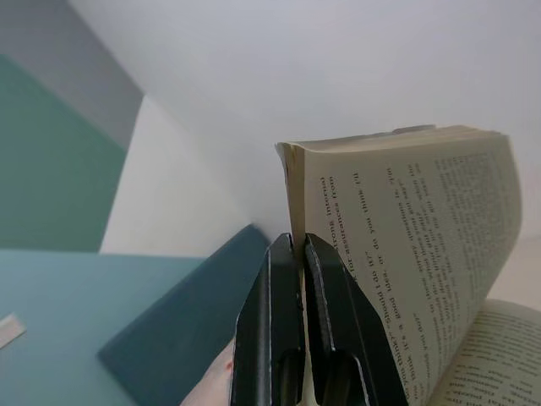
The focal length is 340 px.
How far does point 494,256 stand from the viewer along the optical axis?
0.17 meters

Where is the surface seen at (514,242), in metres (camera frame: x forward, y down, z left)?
(0.192, 0.025, -0.139)

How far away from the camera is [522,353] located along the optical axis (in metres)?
0.15

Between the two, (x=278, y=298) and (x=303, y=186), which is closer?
(x=278, y=298)

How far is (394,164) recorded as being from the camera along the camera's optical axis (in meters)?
0.14

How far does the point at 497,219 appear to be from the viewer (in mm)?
176

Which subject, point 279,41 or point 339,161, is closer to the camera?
point 339,161

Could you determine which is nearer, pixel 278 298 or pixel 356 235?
pixel 278 298

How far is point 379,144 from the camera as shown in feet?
0.47

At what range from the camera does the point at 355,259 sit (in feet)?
0.39

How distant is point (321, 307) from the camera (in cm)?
7.5

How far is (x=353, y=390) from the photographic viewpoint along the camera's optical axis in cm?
6.5

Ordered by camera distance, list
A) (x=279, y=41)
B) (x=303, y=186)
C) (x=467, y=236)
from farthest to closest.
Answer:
(x=279, y=41), (x=467, y=236), (x=303, y=186)

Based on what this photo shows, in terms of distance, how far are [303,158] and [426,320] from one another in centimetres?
7.8

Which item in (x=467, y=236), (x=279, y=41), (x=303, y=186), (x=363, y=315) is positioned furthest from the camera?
(x=279, y=41)

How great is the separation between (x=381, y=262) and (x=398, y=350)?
0.03 m

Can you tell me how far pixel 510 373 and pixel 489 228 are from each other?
64 millimetres

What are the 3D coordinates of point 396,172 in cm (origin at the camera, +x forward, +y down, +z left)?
(13.7, -1.0, -5.1)

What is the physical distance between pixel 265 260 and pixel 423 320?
7.5 cm

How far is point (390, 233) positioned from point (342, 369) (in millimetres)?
72

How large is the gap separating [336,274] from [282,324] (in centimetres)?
2.0

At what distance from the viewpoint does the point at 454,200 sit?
0.16 meters

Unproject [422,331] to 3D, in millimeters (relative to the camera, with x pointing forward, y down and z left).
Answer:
(126, 49, -57)
